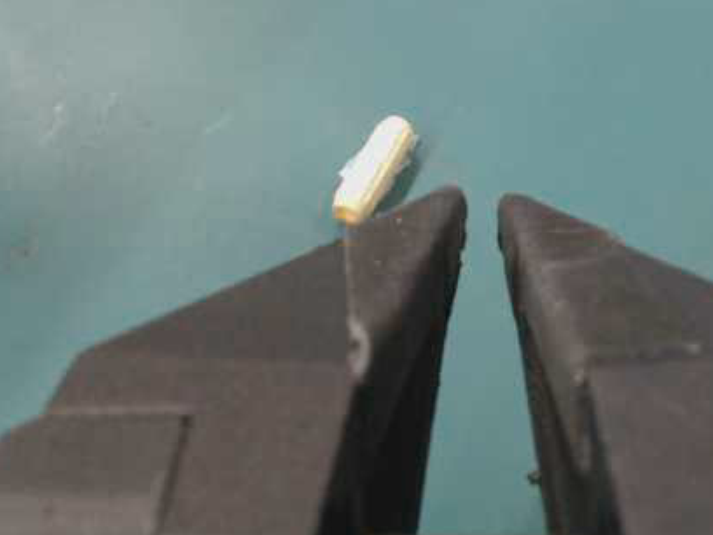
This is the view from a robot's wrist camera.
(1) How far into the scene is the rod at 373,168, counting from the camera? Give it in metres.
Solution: 0.234 m or so.
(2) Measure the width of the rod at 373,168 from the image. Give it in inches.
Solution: 0.5 in wide.
